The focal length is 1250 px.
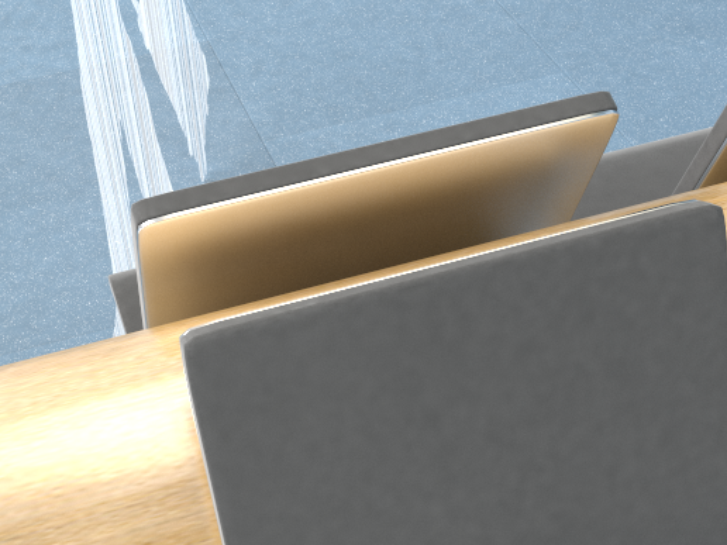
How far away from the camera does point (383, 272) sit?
1.24 m

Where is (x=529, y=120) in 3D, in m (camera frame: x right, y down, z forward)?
(0.16, -0.15, 1.24)

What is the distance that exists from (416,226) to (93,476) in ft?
1.45

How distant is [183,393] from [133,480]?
90 mm

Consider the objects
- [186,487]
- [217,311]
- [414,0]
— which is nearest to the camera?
[186,487]

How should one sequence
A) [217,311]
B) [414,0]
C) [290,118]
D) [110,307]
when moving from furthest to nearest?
[414,0] → [290,118] → [110,307] → [217,311]

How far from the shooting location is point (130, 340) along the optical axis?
1.17 m

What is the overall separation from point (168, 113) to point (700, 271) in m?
1.98

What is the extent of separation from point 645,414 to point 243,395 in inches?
14.9

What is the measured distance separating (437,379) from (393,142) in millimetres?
254

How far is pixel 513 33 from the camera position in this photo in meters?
3.15

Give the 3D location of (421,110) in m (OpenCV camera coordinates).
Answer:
(0.13, -0.37, 2.90)

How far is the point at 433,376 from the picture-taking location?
3.53 ft

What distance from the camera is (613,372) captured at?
1129 mm

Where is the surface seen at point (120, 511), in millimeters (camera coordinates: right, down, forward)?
(-217, 213, 1092)

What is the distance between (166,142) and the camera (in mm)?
2831

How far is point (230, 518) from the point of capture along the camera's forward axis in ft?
3.45

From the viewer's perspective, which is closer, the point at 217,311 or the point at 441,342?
the point at 441,342

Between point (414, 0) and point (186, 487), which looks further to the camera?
point (414, 0)

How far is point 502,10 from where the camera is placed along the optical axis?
127 inches

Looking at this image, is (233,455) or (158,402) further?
(158,402)

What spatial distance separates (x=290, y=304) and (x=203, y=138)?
170 centimetres

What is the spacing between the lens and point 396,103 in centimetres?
292
